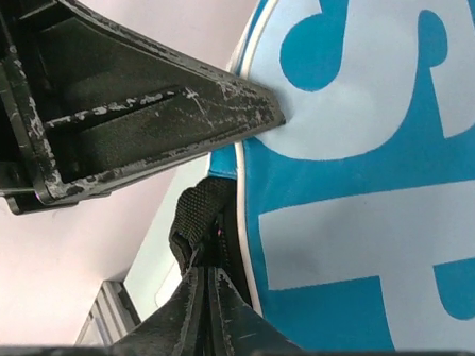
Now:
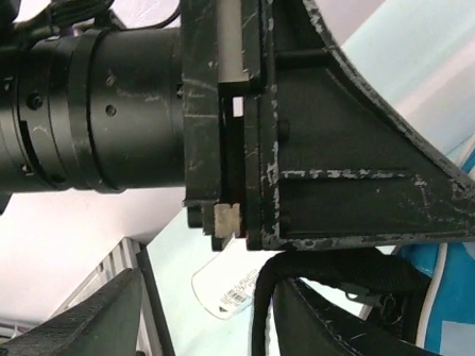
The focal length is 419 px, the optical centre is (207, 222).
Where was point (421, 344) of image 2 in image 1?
[244, 244]
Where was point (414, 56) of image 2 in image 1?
hidden
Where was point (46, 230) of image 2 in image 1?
[25, 294]
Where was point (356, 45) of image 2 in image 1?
hidden
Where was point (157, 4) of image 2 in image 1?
hidden
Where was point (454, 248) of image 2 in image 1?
[249, 145]
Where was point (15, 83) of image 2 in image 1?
out of view
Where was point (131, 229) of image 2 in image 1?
[107, 270]
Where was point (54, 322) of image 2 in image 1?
on the gripper
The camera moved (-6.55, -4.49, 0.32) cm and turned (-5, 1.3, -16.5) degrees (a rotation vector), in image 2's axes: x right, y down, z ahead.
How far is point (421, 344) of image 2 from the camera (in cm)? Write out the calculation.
In image 1: (244, 244)
Lens distortion: small
With the camera's turn undone = (244, 244) rotated by (5, -1.3, 16.5) degrees = (232, 216)
Disparity in x = 232 - 421 = -189 px
Pixels from centre = 232 - 207 = 25 px
Depth = (focal length * move right - pixels from centre * move ahead) / disparity = (419 * (-6.55) - 25 * 0.32) / (-189) = (-2744.45 - 8) / (-189) = -2752.45 / (-189) = 14.6 cm
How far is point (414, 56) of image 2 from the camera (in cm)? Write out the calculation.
In image 1: hidden, so can't triangulate
Depth by eye: about 44.2 cm
